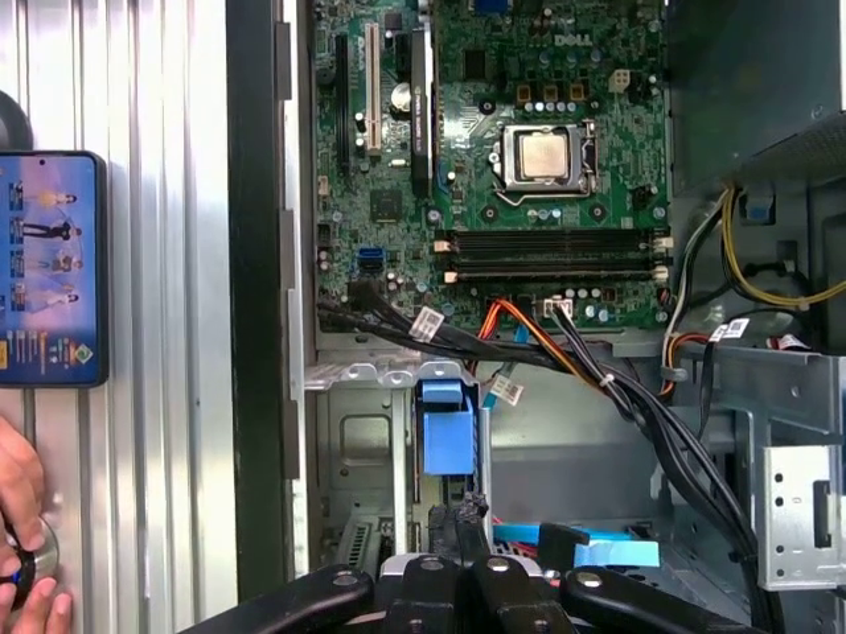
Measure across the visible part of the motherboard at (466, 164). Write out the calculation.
True size ≈ 24.2 cm
Edges: (317, 164), (665, 164)
Apparent size = 665 - 317 = 348 px
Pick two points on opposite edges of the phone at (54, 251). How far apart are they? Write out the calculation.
True size ≈ 16.4 cm
Edges: (54, 152), (54, 386)
Apparent size = 386 - 152 = 234 px
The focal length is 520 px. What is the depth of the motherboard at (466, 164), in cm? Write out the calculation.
Distance from the camera = focal length * true size / apparent size = 520 * 24.2 / 348 = 36.2 cm
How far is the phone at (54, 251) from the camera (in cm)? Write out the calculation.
Distance from the camera = focal length * true size / apparent size = 520 * 16.4 / 234 = 36.4 cm
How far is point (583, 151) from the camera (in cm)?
35.8
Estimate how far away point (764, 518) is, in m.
0.217
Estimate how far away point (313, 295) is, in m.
0.359
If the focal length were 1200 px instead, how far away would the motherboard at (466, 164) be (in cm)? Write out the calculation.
Distance from the camera = focal length * true size / apparent size = 1200 * 24.2 / 348 = 83.4 cm
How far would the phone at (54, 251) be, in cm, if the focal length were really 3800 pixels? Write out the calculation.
Distance from the camera = focal length * true size / apparent size = 3800 * 16.4 / 234 = 266.3 cm
